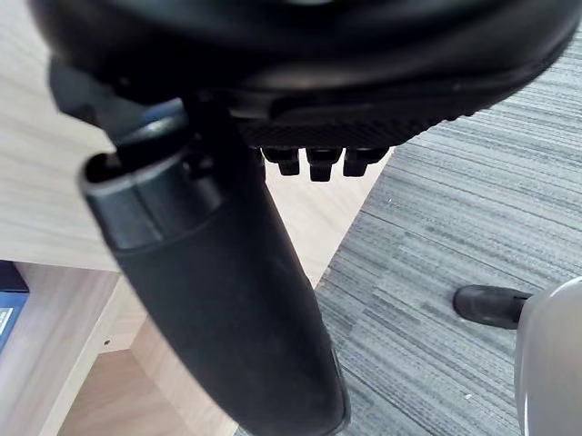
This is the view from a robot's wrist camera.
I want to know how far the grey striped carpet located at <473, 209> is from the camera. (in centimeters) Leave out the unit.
54.2
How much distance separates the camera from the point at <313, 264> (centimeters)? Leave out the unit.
55.8
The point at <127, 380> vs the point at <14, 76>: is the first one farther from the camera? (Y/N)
Y.
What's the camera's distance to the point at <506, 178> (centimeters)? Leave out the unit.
52.9
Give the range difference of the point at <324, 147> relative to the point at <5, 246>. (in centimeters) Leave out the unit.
-6.2
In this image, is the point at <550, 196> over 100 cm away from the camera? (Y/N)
N.
